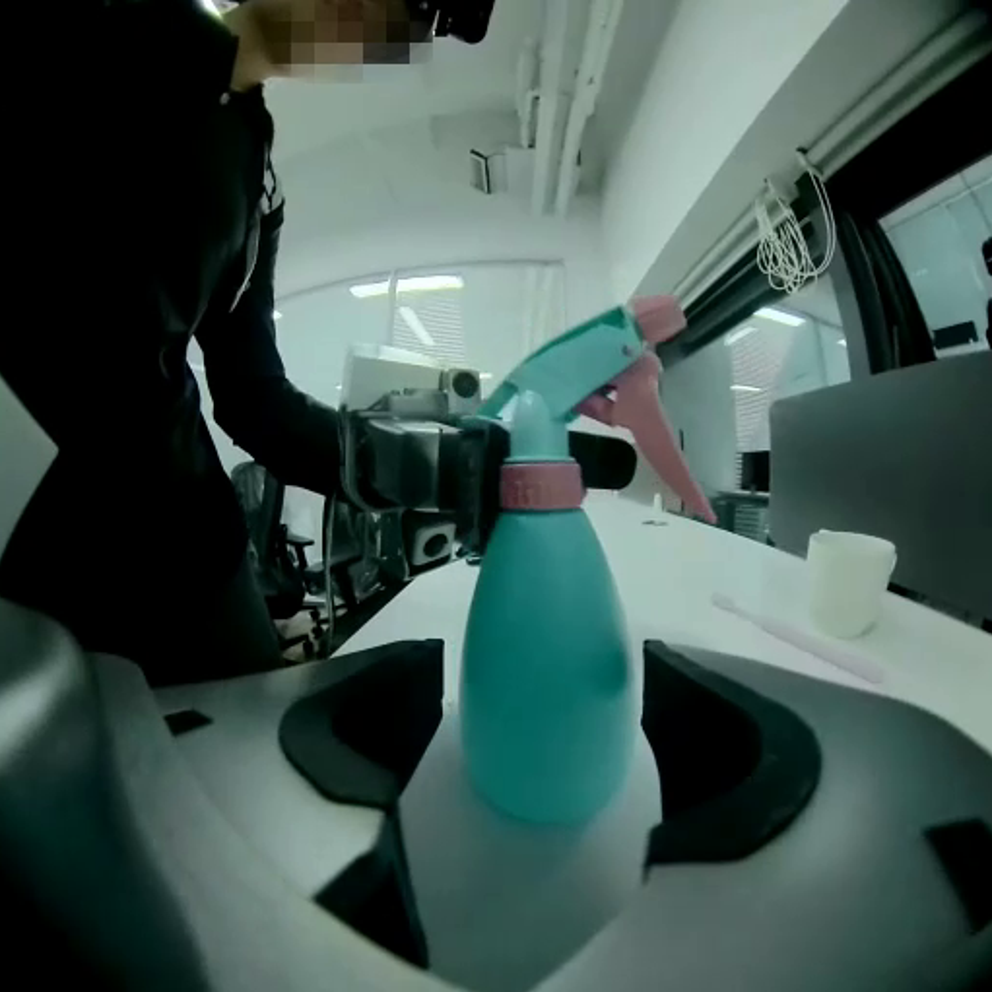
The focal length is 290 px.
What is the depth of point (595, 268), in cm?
167.3
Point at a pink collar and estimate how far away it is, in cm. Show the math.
Pixel: (538, 488)
Opposite edges: (541, 463), (543, 512)
Apparent size = √((543 − 541)² + (512 − 463)²) = 49 px
True size ≈ 1.5 cm
Depth = focal length × true size ÷ apparent size = 290 × 1.5 ÷ 49 = 8.9 cm
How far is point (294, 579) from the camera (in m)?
1.024
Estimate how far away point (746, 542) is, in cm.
48.5
